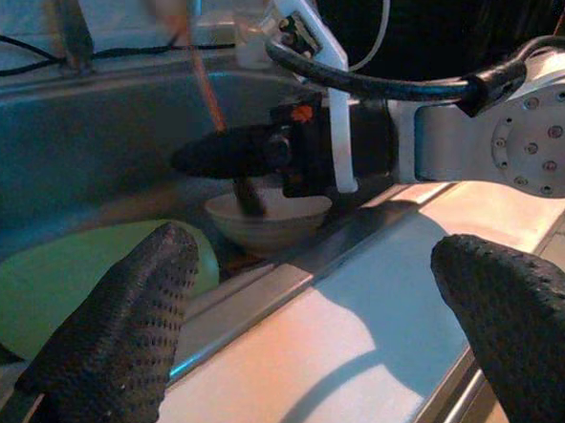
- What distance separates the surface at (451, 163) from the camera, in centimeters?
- approx. 21.4cm
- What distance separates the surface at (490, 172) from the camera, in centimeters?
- approx. 20.7cm
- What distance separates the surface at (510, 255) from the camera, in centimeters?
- approx. 8.0cm
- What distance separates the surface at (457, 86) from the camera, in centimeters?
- approx. 15.6cm
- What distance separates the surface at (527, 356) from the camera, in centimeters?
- approx. 6.8cm
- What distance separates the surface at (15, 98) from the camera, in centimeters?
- approx. 38.1cm
